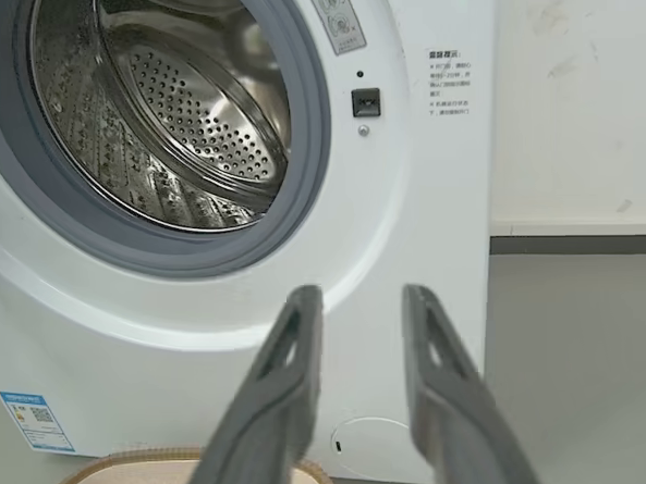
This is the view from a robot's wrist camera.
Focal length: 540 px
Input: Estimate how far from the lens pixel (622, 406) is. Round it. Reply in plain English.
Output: The scene depth at pixel (622, 406) is 73 centimeters.
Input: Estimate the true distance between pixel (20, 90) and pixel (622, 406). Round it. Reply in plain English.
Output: The direct distance between pixel (20, 90) and pixel (622, 406) works out to 84 centimeters.
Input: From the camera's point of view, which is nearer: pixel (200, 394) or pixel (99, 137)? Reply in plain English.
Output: Of pixel (200, 394) and pixel (99, 137), nearest the camera position is pixel (200, 394).
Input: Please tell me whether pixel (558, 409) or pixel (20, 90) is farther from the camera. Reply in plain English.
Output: Checking pixel (558, 409) against pixel (20, 90), the farther from the camera turns out to be pixel (558, 409).
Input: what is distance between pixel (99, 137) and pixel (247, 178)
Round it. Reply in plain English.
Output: Taking depth into account, pixel (99, 137) and pixel (247, 178) are 23 centimeters apart.
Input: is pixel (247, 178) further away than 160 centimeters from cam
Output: no
